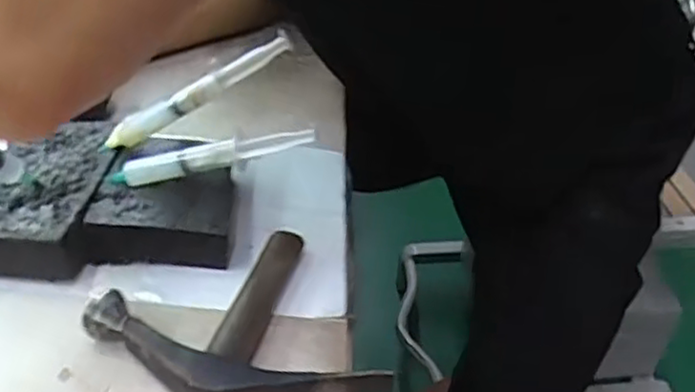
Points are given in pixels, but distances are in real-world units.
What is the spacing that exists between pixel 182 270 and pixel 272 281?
69mm

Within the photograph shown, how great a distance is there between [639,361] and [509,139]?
61.2 centimetres

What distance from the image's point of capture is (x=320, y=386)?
14.58 inches

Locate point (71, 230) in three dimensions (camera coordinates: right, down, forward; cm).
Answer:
(-16.7, 2.1, 42.3)

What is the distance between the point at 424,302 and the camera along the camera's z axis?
55.54 inches

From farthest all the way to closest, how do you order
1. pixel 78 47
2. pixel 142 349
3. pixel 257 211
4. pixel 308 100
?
pixel 308 100
pixel 257 211
pixel 142 349
pixel 78 47

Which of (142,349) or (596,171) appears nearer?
(142,349)

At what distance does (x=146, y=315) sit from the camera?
1.365 feet

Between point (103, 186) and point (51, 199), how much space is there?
33 mm

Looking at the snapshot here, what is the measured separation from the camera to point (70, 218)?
0.43 m

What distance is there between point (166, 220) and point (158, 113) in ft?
0.28

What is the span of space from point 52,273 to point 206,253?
3.68 inches

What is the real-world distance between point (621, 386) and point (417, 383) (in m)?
0.33

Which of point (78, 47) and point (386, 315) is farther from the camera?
point (386, 315)

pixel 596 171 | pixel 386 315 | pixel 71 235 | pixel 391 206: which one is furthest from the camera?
pixel 386 315

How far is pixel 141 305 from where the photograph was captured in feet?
1.38

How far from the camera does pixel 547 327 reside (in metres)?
0.78

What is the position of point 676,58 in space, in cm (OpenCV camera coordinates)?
(33.4, -13.9, 71.0)

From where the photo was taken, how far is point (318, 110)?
62.1 centimetres

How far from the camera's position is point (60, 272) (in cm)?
42.7

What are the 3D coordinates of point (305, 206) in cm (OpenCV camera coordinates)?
(-3.0, 0.7, 50.7)

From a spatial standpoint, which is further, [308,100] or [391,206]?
[391,206]

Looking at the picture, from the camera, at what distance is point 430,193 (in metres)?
1.29
